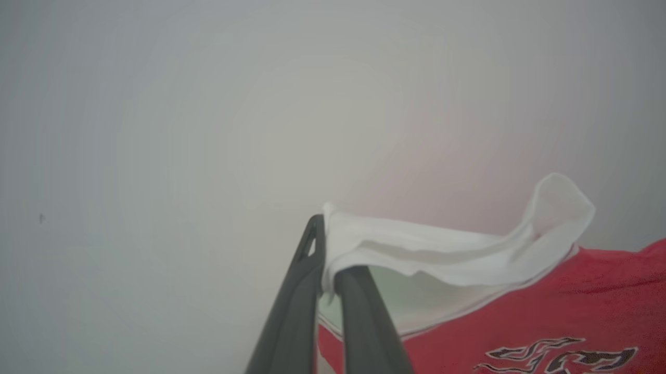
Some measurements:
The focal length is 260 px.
how far away is the spot at <342, 21> from the camera in this shot -> 0.298 meters.
How much distance separates the camera from the spot at <303, 69>? -> 0.304 meters.
What's the z-distance of the spot at <287, 77> from the camera? -> 0.303 meters.
What's the range from the camera to the spot at <181, 186>? -> 0.305 meters.
I want to know how far the spot at <382, 141> is from the camera. -> 0.325 meters.
Checking: how far is the spot at <496, 86> from my camera right now? -> 0.311 meters.
